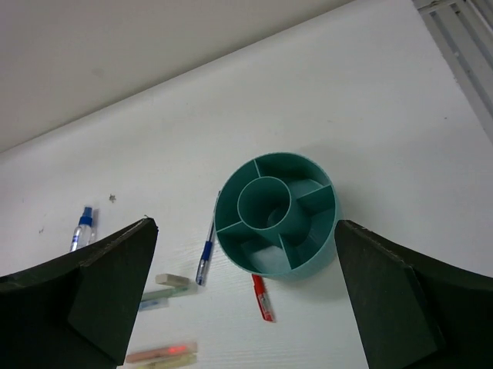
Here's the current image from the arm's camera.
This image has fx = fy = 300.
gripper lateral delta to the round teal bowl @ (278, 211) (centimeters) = 4 to the right
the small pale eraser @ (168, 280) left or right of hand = left
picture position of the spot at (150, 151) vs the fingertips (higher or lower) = higher
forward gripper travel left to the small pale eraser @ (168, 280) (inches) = 4
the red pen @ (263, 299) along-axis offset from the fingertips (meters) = 0.07
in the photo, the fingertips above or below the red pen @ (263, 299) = above
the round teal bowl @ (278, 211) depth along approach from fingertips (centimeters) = 16
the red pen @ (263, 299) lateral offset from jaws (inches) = 1 to the right
